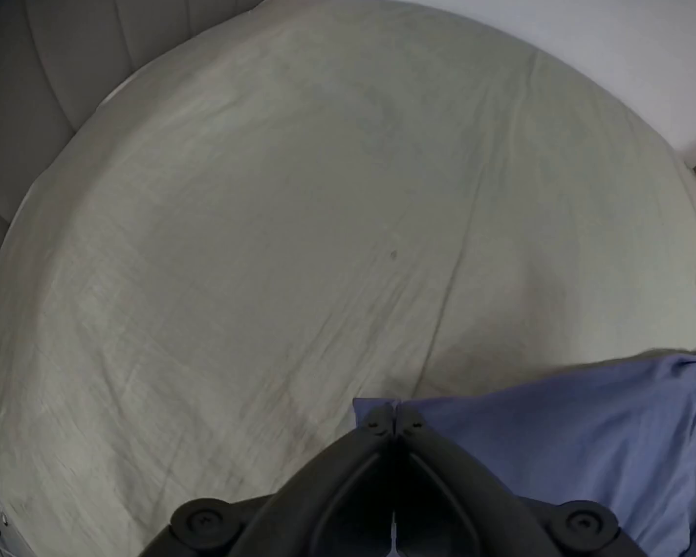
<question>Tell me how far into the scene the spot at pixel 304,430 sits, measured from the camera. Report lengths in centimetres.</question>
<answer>12.6 cm</answer>
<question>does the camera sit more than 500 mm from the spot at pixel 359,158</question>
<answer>no</answer>
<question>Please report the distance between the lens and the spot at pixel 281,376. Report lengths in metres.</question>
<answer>0.137 m</answer>
